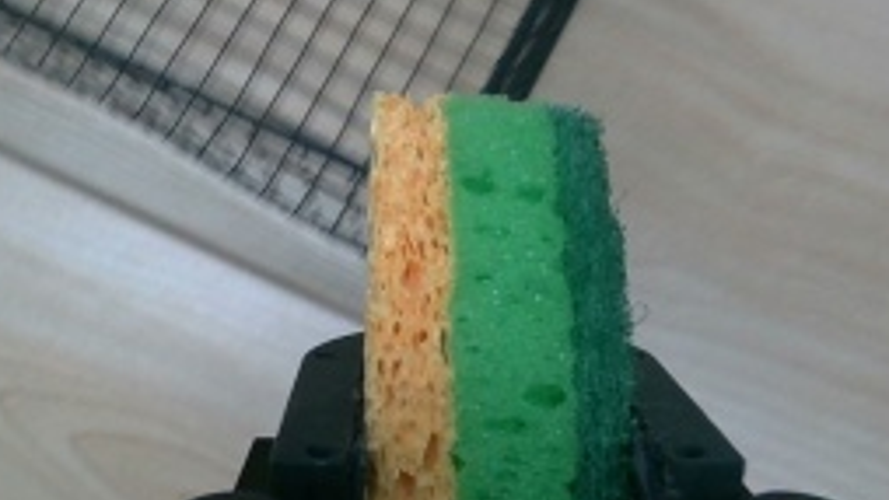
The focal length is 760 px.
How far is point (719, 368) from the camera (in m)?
0.231
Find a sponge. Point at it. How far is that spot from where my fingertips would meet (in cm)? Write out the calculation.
Where the fingertips would meet: at (468, 390), depth ≈ 11.2 cm
Sponge: at (495, 319), depth ≈ 7.6 cm
Ahead = object depth - fingertip depth = 7.6 - 11.2 = -3.6 cm
Right of the fingertips ≈ 0.0 cm
Down from the fingertips ≈ -0.9 cm
Total distance = sqrt(ahead^2 + right^2 + down^2) = sqrt((-3.6)^2 + 0.0^2 + (-0.9)^2) = 3.7 cm
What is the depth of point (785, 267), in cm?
23.7
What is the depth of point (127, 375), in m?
0.234
